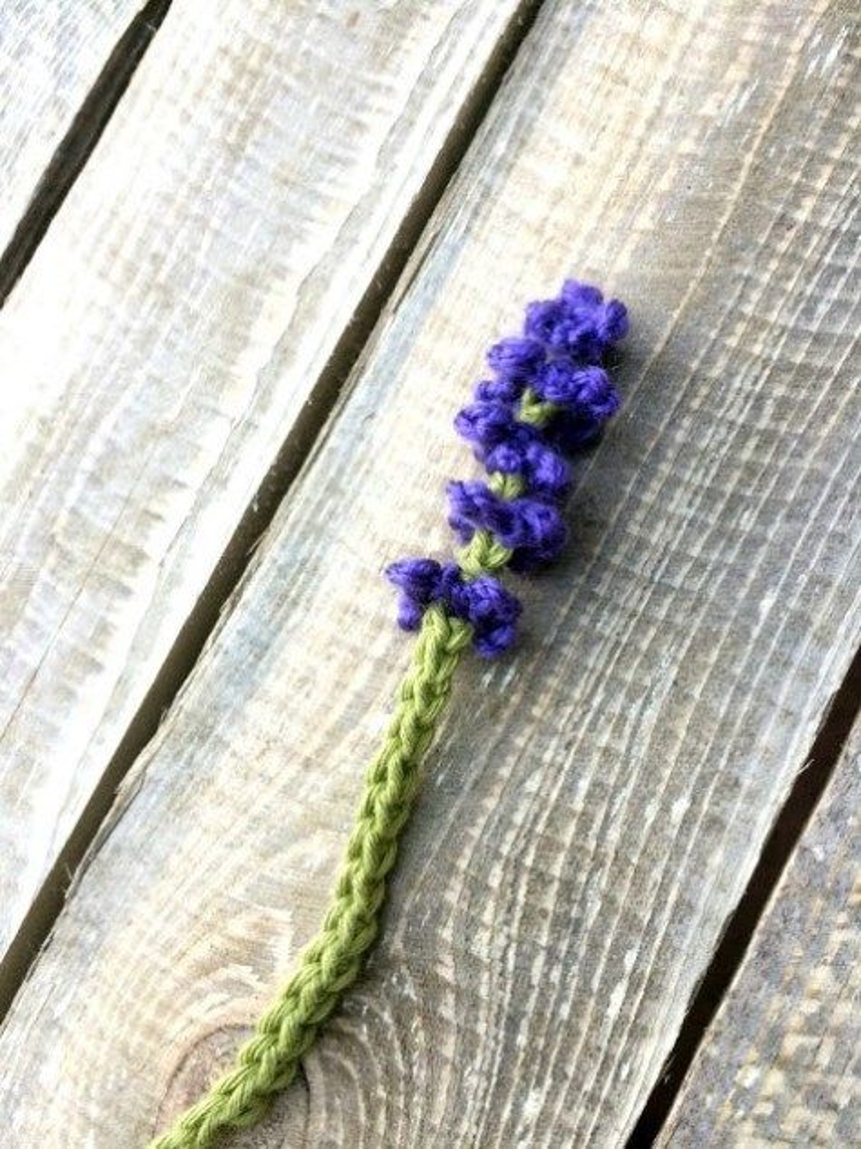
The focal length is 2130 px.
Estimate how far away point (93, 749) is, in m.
0.36
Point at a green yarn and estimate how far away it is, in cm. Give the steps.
Position in the image: (347, 905)
Edges: (211, 1144), (466, 627)
Size in the image = √((466 - 211)² + (1144 - 627)²) = 576 px
True size ≈ 8.9 cm
Depth = focal length × true size / size in the image = 2130 × 8.9 / 576 = 32.9 cm
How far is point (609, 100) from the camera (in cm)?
35.4
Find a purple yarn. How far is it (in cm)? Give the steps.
Position in the image: (522, 457)
Edges: (457, 617), (591, 287)
Size in the image = √((591 - 457)² + (617 - 287)²) = 356 px
True size ≈ 5.6 cm
Depth = focal length × true size / size in the image = 2130 × 5.6 / 356 = 33.5 cm
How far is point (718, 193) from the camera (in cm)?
34.3
